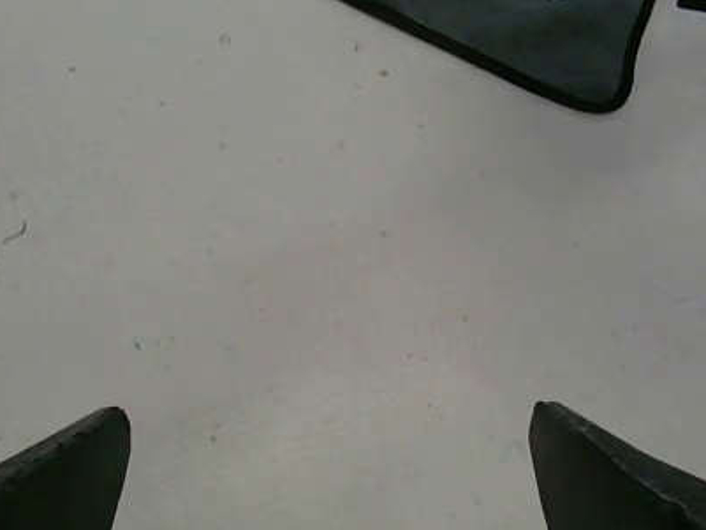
Query: camera to the spot at [213, 85] distance pls
In centimeters, please.
Result: 44.1
Query: In this photo, does the spot at [592, 411] lie less than 63 cm from the point the shot was taken from?
Result: Yes.
Query: how much farther is the spot at [418, 23] compared to the spot at [176, 270]
In centimeters, please.
Result: 11.4
Query: Report the depth value at the spot at [576, 330]. In centimeters, please.
Result: 42.3
Query: The spot at [671, 483] or the spot at [638, 37], which one's closer?
Result: spot at [671, 483]
Query: need distance the spot at [576, 330] to the spot at [213, 85]
In centimeters, please.
Result: 27.5
Query: How far would I have to move to get from the spot at [176, 270] to the spot at [418, 23] in a straight line in centimeters?
Result: 25.3
